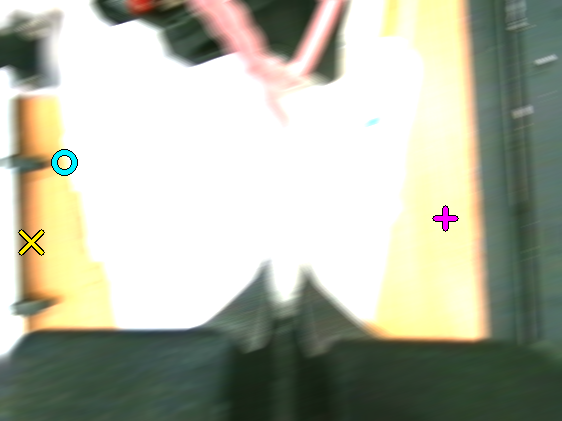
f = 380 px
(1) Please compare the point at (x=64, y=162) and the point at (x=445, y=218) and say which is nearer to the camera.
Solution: The point at (x=445, y=218)
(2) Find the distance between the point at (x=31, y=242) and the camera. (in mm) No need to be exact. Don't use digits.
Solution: Four hundred eleven millimetres
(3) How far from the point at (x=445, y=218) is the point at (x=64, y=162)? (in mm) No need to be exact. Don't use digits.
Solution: Three hundred eighty millimetres
